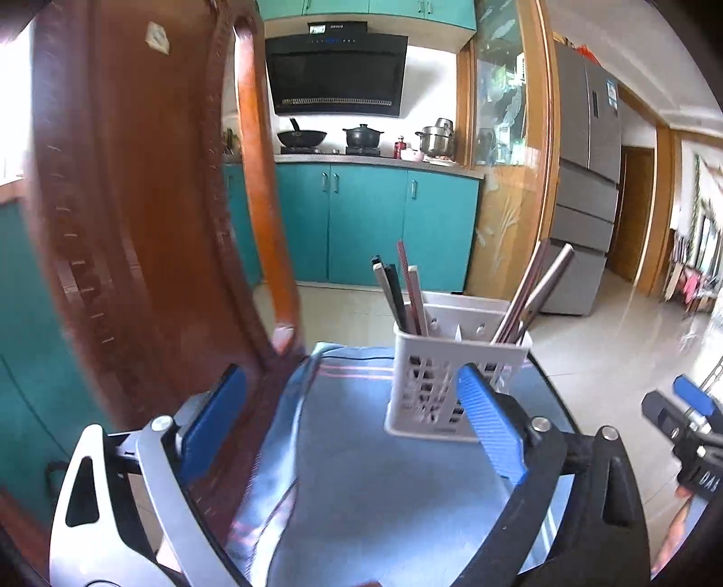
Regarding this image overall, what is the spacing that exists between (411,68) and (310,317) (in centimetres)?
190.3

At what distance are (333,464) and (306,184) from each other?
4.691ft

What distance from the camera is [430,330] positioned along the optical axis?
314 millimetres

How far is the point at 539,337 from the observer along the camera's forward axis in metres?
1.31

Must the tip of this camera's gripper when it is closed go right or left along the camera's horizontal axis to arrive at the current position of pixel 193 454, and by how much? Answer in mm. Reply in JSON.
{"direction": "left", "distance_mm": 45}

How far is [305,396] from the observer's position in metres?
0.36

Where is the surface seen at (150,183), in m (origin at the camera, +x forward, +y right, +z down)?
(0.133, -0.125, -0.069)

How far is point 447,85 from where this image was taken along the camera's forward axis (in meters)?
1.55

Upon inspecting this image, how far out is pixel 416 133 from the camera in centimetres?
163.4

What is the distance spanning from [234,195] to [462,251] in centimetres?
130.7

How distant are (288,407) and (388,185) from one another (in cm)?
134.7

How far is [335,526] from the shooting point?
204 millimetres

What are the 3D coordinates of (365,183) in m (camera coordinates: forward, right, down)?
(1.428, 0.088, -0.596)

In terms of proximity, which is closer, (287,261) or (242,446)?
(242,446)

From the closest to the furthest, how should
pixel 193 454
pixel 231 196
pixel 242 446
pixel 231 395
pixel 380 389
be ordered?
pixel 193 454, pixel 231 395, pixel 242 446, pixel 380 389, pixel 231 196

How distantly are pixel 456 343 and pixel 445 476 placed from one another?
168mm

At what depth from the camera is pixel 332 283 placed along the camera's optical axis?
1.71 m

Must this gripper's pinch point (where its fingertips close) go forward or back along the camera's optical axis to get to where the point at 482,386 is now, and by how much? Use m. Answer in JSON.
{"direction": "back", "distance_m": 0.039}

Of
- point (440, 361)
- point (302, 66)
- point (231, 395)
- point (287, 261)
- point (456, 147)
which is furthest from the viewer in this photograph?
point (456, 147)

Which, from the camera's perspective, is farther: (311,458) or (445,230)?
(445,230)

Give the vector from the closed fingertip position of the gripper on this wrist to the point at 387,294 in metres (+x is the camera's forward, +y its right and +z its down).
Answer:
(0.099, 0.032, -0.033)

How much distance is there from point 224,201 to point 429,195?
1423 mm

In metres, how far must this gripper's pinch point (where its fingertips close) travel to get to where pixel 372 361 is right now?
0.31

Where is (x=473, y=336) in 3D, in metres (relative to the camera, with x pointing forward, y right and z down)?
(0.305, 0.148, 0.052)

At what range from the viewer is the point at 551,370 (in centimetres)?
104.9

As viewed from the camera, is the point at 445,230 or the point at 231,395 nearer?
the point at 231,395

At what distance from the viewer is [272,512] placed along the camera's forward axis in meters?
0.21
